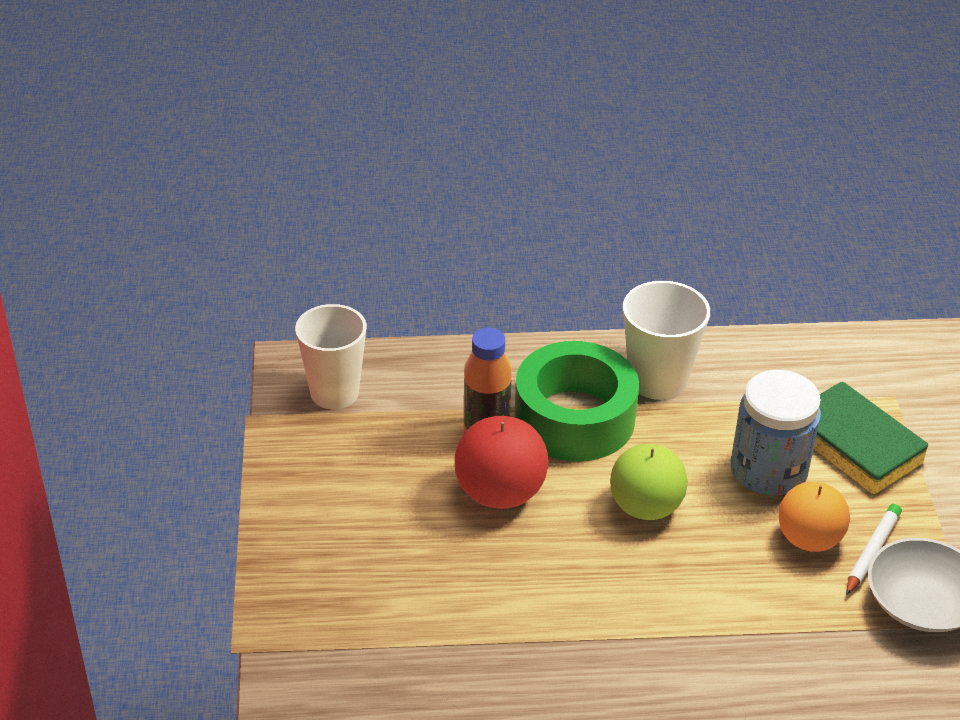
Please tell me how long the cup at column 661, row 353 is. I need it in feet. Answer in a sentence.
Measured end to end, the cup at column 661, row 353 is approximately 0.4 ft.
What would you say the width of the cup at column 661, row 353 is, in feet? Answer in a sentence.
The width across the cup at column 661, row 353 works out to 0.2 ft.
What's the camera depth reading for the cup at column 661, row 353, in feet? Answer in a sentence.
The camera's distance to the cup at column 661, row 353 comes out to 5.2 ft.
Checking: how far is the marker at column 873, row 546 from the cup at column 661, row 353, in feet? Answer in a sentence.
A string stretched from the marker at column 873, row 546 to the cup at column 661, row 353 would measure 0.9 ft.
